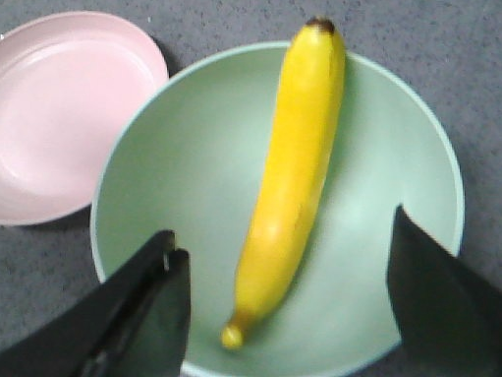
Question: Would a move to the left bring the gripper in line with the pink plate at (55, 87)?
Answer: yes

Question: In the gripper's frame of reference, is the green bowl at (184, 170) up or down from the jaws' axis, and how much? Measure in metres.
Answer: down: 0.070 m

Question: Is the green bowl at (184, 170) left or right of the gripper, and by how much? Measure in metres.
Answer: left: 0.067 m

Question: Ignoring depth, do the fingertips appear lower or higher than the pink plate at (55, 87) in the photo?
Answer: lower

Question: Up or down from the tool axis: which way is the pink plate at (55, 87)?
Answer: down

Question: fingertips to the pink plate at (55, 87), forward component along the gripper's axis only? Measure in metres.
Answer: around 0.314 m

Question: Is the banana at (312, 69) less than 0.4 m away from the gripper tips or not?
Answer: yes

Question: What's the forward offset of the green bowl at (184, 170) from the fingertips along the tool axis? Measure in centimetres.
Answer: around 19.9 cm

